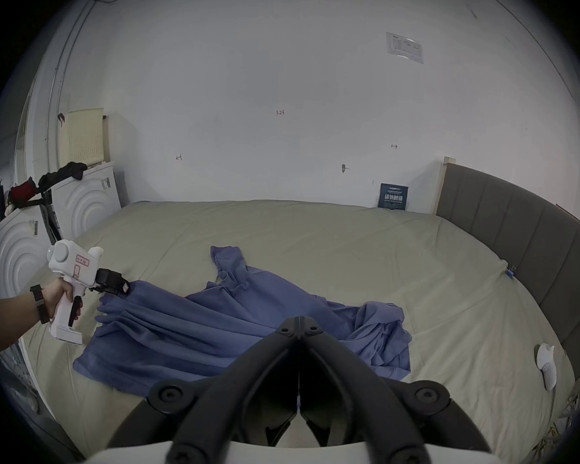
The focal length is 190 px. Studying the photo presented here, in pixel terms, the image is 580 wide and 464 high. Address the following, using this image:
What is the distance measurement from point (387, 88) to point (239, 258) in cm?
104.5

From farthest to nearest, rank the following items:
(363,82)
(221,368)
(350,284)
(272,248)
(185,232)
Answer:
(363,82) > (185,232) > (272,248) > (350,284) > (221,368)

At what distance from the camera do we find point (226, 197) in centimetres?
104.8

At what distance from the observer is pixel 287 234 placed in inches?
23.47

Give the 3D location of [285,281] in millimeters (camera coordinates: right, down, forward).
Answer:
(-9, 99, 362)

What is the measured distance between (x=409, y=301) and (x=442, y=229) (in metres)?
0.51

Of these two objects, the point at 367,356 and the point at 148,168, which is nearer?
the point at 367,356

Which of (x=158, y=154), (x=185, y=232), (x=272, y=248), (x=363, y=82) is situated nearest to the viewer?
(x=272, y=248)

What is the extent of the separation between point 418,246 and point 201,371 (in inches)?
25.42

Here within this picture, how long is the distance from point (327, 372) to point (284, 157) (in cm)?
97.0

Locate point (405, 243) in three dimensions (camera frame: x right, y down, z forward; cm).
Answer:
(37.3, 3.6, 52.9)

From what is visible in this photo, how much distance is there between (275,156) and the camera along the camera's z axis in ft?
3.03

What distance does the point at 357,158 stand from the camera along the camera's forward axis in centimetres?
88.2

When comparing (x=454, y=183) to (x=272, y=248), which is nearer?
(x=272, y=248)

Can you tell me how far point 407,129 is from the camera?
765mm

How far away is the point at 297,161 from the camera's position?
92.5cm

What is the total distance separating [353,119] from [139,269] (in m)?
1.07

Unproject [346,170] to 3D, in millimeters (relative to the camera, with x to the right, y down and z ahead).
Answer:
(294, -323, 916)

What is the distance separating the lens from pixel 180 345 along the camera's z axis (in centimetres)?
24.2

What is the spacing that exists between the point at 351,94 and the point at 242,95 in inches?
21.92

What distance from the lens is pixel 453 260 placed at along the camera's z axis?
1.360 feet

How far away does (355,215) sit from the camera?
2.504 ft

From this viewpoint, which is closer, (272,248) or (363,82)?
(272,248)
